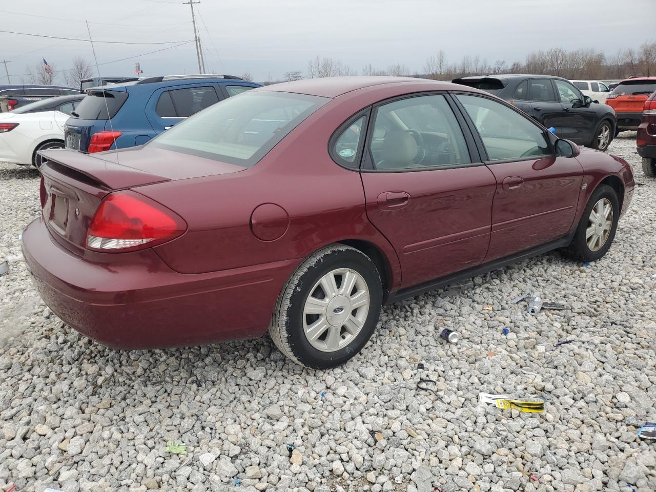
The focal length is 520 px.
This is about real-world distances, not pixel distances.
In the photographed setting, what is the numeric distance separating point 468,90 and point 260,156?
1814 millimetres

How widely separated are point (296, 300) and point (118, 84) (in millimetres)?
5686

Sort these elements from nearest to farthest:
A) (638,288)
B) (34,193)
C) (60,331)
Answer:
(60,331) → (638,288) → (34,193)

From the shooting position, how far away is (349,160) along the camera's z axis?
2.97 m

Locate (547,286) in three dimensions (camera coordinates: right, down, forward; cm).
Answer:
(182, 34, 434)

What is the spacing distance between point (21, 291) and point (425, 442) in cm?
348

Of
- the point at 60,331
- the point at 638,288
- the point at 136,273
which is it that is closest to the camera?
the point at 136,273

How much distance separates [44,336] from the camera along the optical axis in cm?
351

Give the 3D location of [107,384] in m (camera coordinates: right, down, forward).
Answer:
(-1.25, 0.79, 2.99)

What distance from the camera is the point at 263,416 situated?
2756mm

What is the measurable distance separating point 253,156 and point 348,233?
0.66 m

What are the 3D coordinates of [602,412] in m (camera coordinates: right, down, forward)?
(1.45, 0.88, 2.76)

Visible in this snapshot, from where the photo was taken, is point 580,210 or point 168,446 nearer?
point 168,446

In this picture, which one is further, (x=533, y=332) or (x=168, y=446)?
(x=533, y=332)

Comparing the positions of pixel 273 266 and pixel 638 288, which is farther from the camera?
pixel 638 288

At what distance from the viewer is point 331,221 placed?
2791mm

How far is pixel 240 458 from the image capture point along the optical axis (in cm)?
246

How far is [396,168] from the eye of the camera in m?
3.15

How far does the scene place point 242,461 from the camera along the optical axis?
2.44m

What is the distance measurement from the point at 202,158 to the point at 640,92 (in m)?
14.6

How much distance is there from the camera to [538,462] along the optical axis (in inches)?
95.1

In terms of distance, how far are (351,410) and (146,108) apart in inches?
206

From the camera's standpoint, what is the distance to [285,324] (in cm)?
279
